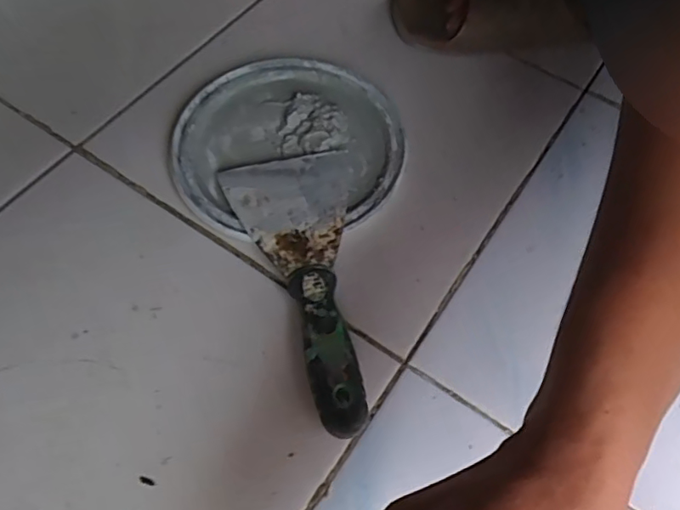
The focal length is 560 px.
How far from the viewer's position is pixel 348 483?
1.051ft

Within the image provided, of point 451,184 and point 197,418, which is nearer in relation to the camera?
point 197,418

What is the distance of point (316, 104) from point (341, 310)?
0.178 m

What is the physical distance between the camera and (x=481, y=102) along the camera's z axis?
0.480 meters

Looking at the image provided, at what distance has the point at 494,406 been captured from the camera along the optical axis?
342 millimetres

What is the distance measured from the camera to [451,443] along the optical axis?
1.092ft

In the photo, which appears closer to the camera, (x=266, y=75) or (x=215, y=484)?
(x=215, y=484)

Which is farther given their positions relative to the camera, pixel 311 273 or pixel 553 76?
pixel 553 76

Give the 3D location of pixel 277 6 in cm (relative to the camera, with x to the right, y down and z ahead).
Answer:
(-5.9, -23.6, 53.1)

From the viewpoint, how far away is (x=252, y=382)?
0.350m

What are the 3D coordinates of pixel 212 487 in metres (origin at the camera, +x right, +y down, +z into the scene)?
(-0.072, 0.133, 0.323)

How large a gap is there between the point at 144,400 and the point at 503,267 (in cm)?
25.2

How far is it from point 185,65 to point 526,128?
0.977 ft

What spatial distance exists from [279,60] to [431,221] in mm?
192

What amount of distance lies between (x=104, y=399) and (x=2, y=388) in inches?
2.49

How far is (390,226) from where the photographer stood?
0.399 meters

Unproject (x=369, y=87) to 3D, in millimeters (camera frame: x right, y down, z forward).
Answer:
(25, -138, 457)

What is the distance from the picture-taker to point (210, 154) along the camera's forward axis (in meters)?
0.432

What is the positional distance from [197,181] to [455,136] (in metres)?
0.210

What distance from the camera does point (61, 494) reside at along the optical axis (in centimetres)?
32.2

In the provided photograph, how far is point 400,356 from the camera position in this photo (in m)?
0.359

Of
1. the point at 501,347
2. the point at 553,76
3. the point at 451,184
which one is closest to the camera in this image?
the point at 501,347

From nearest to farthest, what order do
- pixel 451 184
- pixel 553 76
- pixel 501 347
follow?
pixel 501 347, pixel 451 184, pixel 553 76
